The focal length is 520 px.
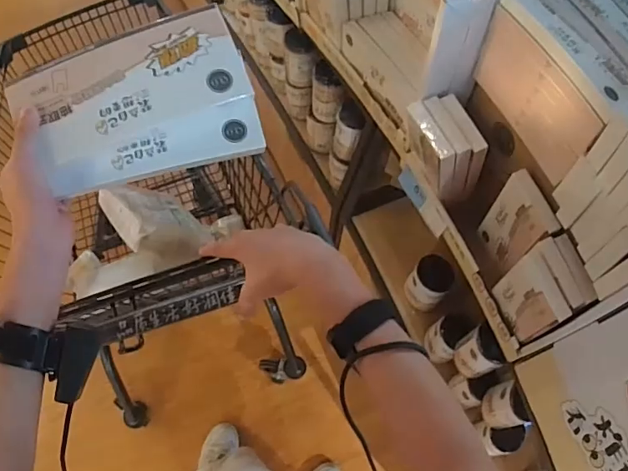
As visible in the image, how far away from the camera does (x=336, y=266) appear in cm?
48.6

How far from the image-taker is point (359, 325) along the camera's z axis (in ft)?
1.497

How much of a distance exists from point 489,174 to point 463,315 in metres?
0.344

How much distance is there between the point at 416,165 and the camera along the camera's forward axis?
2.994 feet

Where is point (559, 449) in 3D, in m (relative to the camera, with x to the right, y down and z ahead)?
(0.422, 0.316, 0.725)

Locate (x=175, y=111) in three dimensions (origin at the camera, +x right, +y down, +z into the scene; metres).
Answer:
(-0.118, -0.114, 0.441)

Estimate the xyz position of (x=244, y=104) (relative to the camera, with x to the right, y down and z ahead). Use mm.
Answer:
(-59, -122, 464)

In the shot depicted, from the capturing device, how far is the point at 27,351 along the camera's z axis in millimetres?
360

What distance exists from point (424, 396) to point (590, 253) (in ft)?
1.243

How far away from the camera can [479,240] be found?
90.1cm

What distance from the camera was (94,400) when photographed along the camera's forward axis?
4.787 feet

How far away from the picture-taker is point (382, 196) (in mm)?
1338

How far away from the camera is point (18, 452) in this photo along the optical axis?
0.346 meters

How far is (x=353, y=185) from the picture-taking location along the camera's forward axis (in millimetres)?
1218
